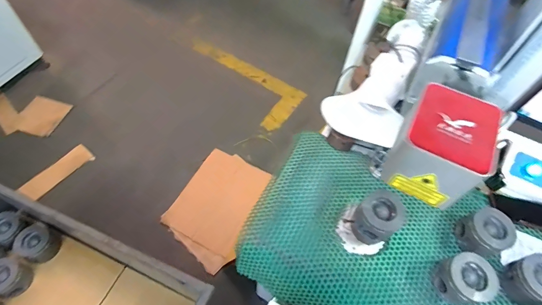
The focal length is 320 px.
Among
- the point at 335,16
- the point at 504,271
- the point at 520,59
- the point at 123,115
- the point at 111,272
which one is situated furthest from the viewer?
the point at 335,16

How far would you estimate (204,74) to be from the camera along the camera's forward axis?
6.992 feet

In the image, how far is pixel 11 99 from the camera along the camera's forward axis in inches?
70.27

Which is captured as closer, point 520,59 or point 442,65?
point 442,65

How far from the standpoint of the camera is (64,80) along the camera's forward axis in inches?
75.36

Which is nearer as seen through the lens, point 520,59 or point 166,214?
point 520,59

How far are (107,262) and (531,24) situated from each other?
3.789 feet

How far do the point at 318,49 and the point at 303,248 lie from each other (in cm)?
210.8

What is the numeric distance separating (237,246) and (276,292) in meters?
0.133

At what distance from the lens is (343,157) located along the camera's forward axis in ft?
2.743

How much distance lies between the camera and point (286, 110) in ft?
6.370

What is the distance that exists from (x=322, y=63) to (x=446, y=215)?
1.966 metres

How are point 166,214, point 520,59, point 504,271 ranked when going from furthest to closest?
1. point 166,214
2. point 504,271
3. point 520,59

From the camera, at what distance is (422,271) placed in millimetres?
705

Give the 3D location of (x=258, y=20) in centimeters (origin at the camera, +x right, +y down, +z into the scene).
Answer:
(-10.2, -103.8, 250.0)

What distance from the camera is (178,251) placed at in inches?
58.01

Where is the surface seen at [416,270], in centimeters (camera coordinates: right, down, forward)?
(31.1, 25.1, 70.4)

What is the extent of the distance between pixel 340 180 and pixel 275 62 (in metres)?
1.974

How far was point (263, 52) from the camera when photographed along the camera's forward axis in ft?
8.484

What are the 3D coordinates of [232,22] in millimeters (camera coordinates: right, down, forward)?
(-297, -1014, 2490)

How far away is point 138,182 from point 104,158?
23.9 cm

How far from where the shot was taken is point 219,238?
1.507 m
